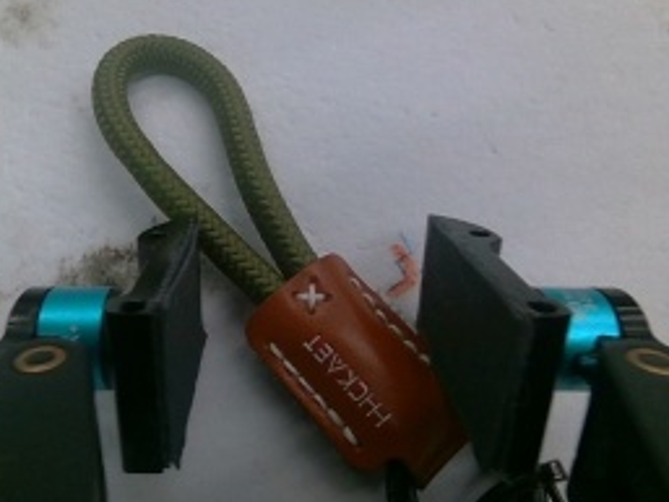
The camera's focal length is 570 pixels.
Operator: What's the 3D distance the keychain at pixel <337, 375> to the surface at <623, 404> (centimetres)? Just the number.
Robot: 4.4
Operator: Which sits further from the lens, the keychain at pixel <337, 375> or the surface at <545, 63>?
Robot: surface at <545, 63>
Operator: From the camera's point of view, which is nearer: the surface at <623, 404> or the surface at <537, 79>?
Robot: surface at <623, 404>
